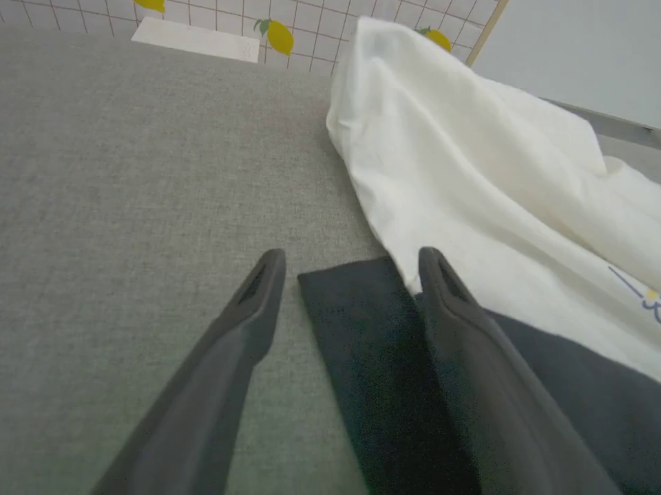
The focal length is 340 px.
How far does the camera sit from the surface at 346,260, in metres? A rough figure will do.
~0.16 m
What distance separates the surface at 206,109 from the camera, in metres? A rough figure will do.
~0.20 m
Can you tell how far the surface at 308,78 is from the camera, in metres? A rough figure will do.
~0.25 m
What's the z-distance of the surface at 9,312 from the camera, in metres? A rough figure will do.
~0.11 m
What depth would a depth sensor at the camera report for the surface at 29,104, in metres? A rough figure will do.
~0.17 m
